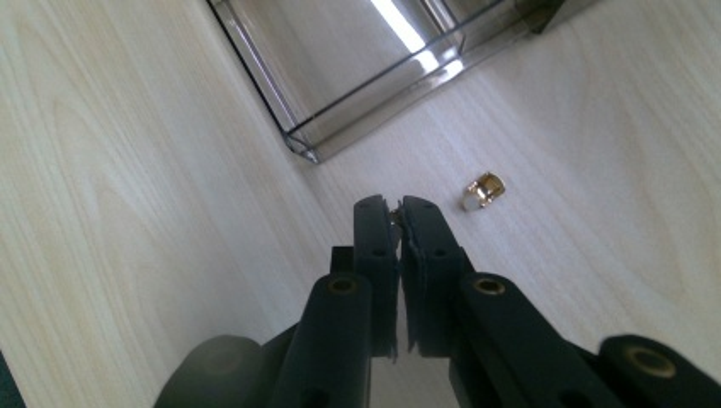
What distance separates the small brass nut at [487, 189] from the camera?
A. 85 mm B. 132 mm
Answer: B
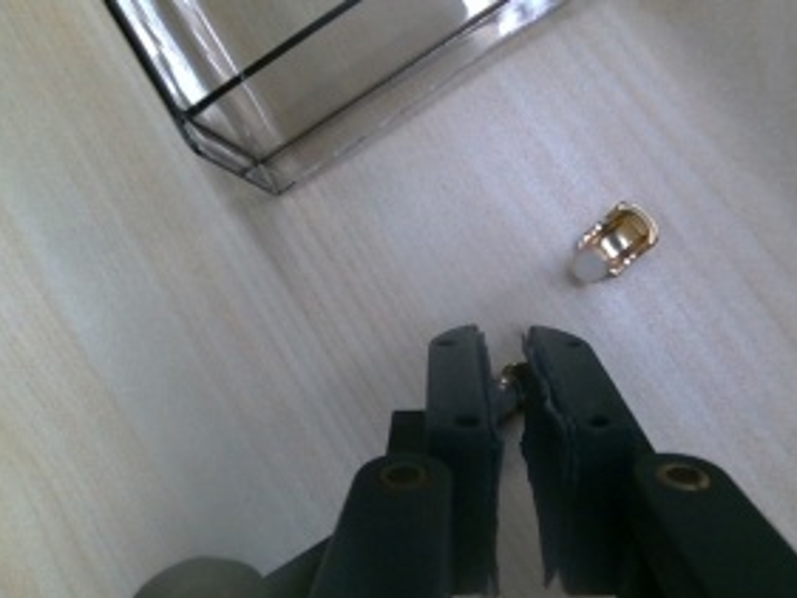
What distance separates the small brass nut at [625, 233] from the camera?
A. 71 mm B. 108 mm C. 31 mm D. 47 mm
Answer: B
